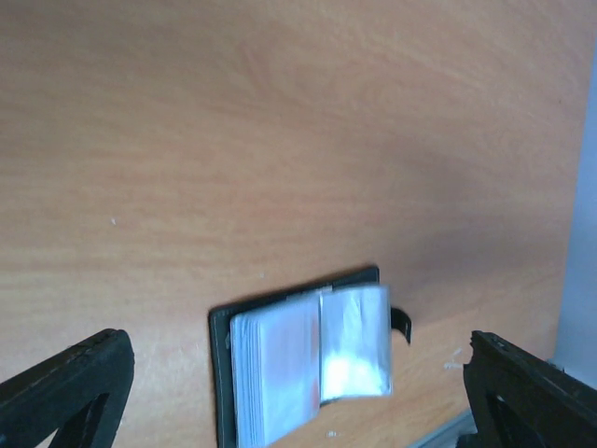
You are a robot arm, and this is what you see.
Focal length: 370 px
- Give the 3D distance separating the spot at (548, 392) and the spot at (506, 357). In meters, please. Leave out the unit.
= 0.013
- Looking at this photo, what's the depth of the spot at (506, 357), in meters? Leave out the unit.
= 0.076
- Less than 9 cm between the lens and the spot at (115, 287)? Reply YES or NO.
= NO
